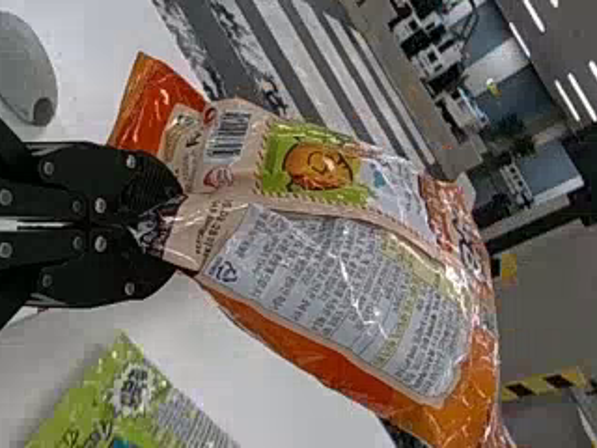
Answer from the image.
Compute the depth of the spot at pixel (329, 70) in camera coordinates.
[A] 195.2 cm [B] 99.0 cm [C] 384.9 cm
[C] 384.9 cm
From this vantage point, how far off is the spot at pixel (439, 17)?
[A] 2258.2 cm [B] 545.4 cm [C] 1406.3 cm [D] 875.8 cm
[D] 875.8 cm
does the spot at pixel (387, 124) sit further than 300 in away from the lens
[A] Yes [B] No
[B] No
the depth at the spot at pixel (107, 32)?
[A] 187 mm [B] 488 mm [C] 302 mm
[B] 488 mm
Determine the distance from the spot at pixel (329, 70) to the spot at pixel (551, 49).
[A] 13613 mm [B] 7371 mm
[B] 7371 mm
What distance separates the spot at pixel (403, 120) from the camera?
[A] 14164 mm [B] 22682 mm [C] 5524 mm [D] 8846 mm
[C] 5524 mm
